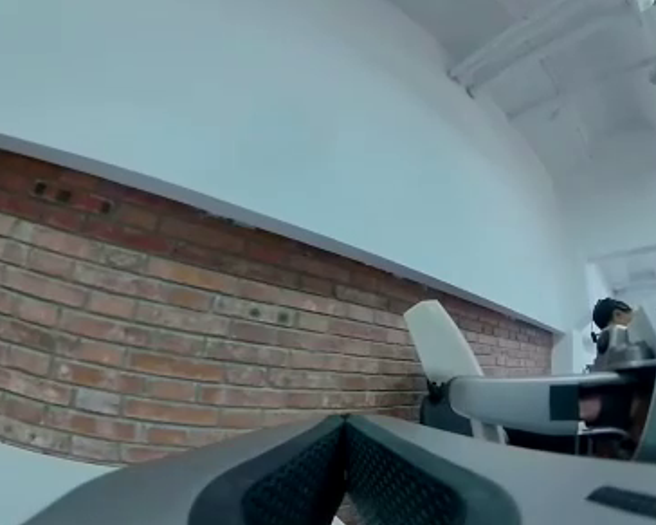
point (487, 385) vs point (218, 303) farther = Point (218, 303)
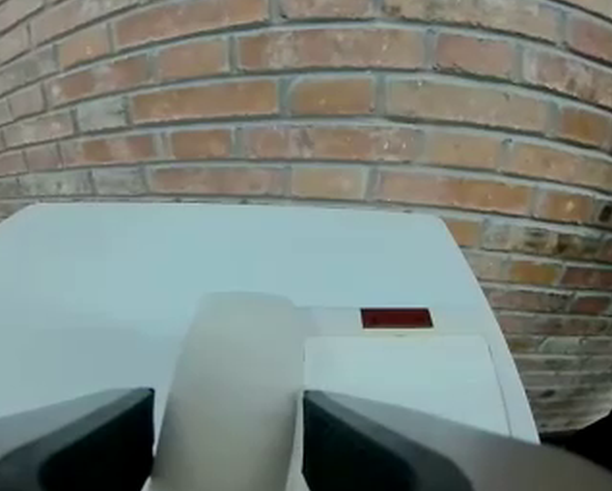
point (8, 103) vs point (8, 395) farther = Point (8, 103)
